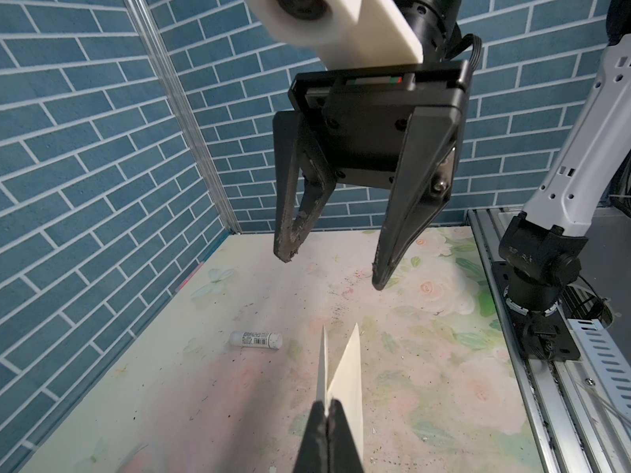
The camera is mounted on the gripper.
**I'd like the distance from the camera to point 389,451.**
30.9cm

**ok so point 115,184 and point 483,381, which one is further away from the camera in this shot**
point 115,184

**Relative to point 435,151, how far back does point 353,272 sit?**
47.8cm

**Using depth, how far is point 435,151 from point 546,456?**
37.5cm

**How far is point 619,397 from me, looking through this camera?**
30.2cm

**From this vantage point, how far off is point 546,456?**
27.4cm

